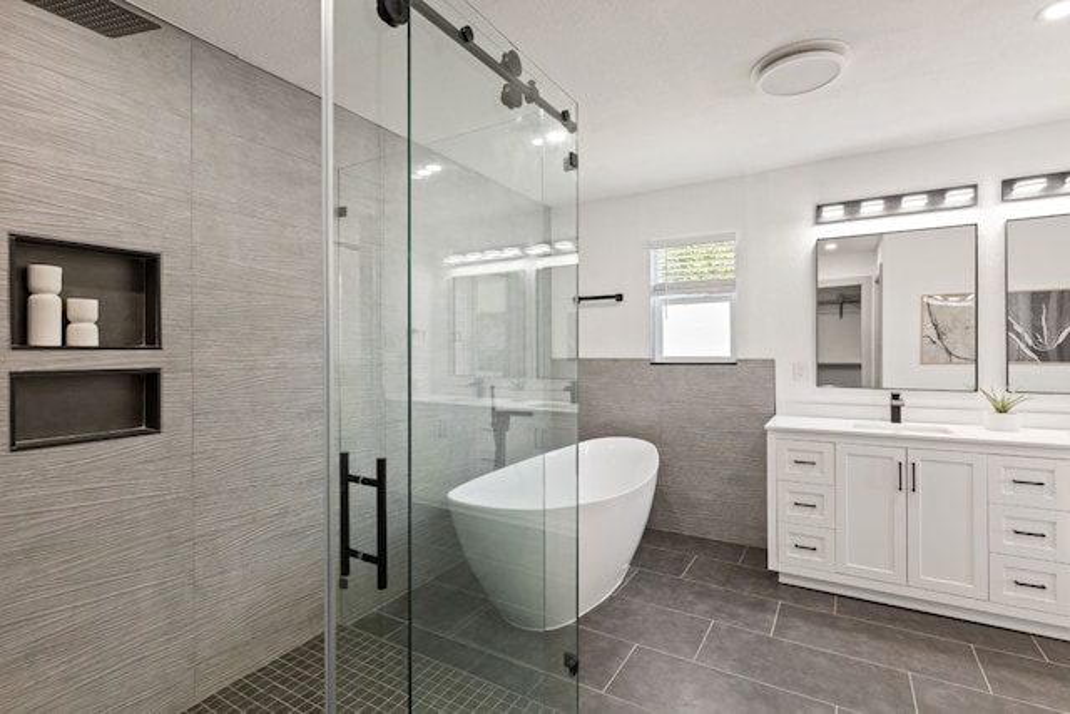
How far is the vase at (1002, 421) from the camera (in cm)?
277.1
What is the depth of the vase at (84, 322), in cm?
173.0
